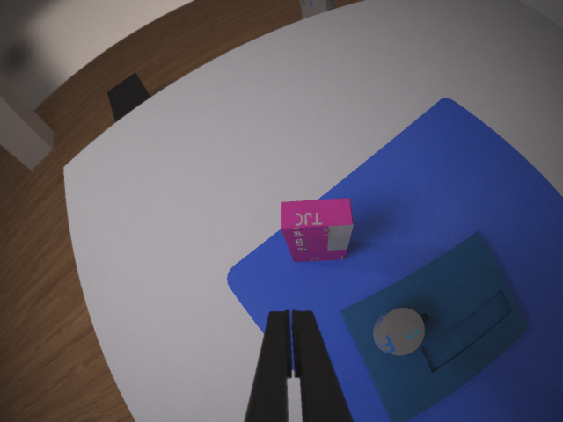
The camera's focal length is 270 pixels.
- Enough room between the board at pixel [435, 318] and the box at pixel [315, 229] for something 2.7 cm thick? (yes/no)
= yes
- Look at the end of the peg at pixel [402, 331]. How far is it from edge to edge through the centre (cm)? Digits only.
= 4.0
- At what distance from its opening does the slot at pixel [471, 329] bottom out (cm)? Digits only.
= 0.6
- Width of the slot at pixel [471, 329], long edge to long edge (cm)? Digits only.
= 2.8
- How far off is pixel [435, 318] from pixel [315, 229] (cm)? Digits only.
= 14.5
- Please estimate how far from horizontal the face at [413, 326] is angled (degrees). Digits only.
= 0
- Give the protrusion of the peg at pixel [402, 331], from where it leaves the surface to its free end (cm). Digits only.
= 2.6
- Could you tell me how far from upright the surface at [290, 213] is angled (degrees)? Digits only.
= 90
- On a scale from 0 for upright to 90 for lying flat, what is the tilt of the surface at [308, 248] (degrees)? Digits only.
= 0
